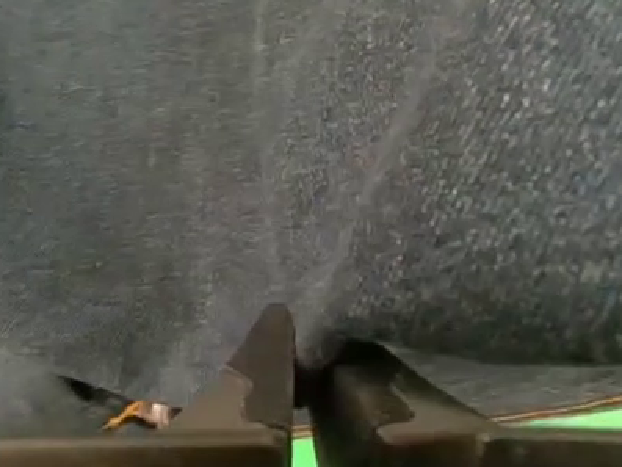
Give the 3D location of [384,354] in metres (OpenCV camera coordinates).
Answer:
(0.011, 0.019, 0.080)

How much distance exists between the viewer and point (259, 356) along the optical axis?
77 mm

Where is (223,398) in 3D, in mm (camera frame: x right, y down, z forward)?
(-11, 21, 64)

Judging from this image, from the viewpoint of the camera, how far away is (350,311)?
0.09m

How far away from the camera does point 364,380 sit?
7.2 centimetres

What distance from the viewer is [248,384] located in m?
0.07

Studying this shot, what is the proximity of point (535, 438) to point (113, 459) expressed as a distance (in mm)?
29

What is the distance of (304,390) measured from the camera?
0.09m

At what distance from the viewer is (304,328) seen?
90mm

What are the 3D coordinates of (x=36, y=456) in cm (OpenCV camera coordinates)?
(-1.9, 1.5, 3.2)

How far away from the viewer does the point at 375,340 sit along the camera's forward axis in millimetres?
85

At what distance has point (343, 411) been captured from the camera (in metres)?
0.07

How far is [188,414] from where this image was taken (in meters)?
0.06
